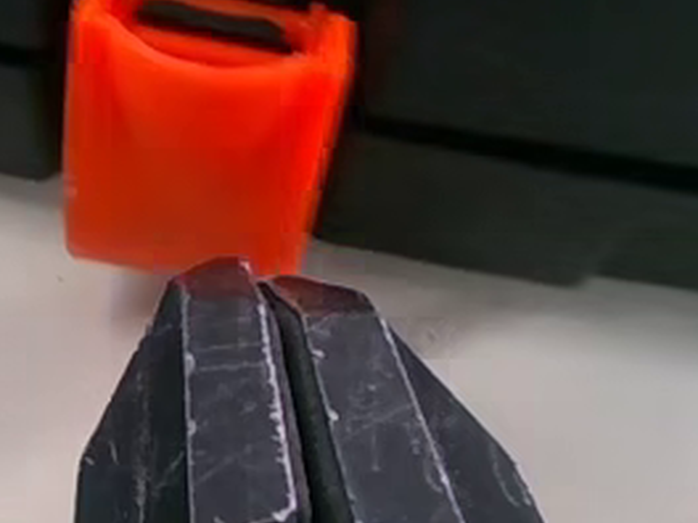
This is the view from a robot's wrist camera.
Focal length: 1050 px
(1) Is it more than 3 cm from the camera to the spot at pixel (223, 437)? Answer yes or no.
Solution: Yes
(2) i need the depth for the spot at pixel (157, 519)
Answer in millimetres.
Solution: 62 mm
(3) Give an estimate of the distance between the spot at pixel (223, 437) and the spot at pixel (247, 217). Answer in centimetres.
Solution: 4.5 cm
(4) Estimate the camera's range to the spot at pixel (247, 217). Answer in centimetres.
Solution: 10.9 cm
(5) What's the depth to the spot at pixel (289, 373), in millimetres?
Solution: 75 mm
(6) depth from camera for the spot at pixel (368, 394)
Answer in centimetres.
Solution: 7.2 cm
